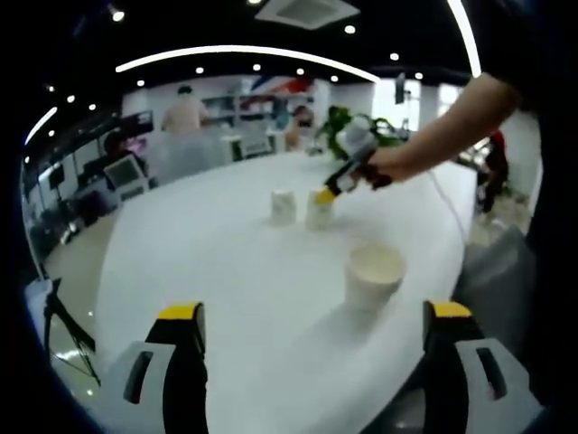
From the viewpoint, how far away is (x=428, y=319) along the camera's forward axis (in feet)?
0.269

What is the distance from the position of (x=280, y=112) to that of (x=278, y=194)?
3.905 meters

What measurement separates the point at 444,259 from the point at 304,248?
0.318 metres

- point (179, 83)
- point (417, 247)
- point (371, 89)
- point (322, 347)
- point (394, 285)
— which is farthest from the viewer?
point (371, 89)

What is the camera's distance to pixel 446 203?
1.977ft

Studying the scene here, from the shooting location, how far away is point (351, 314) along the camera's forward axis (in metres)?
0.261

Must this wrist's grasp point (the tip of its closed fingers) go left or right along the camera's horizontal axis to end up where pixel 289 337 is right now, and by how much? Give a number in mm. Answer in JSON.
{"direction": "left", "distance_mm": 24}

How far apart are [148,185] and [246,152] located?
2018mm

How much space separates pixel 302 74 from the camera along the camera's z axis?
4875 mm

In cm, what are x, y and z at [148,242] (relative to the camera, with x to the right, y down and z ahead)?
(-44.9, 5.7, 39.6)

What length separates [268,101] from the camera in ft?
15.259

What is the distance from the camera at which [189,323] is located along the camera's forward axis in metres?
0.075

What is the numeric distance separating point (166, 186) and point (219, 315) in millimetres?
907

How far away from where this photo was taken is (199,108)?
1.797 metres

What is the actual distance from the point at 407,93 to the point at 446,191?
1632mm

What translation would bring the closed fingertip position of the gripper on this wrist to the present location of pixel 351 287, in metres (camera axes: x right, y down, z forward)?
(0.053, 0.027, 0.092)

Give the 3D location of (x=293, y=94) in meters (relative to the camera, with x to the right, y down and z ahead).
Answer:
(-0.471, -3.952, 4.996)

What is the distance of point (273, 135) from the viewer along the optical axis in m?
2.838

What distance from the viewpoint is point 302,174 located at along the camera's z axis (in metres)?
0.854

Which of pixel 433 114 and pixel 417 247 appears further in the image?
pixel 433 114

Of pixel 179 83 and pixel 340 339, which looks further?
pixel 179 83

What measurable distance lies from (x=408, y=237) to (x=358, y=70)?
5774 millimetres

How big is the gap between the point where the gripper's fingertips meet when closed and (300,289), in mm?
191

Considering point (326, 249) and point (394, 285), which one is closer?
point (394, 285)

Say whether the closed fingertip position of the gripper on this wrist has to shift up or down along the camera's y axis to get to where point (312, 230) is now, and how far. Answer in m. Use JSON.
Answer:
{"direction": "up", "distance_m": 0.032}

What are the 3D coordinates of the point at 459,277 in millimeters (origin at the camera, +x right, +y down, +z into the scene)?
(312, 113, 299)

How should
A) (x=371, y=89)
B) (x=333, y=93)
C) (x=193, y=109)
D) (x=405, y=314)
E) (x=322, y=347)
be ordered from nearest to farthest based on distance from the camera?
(x=322, y=347)
(x=405, y=314)
(x=193, y=109)
(x=371, y=89)
(x=333, y=93)
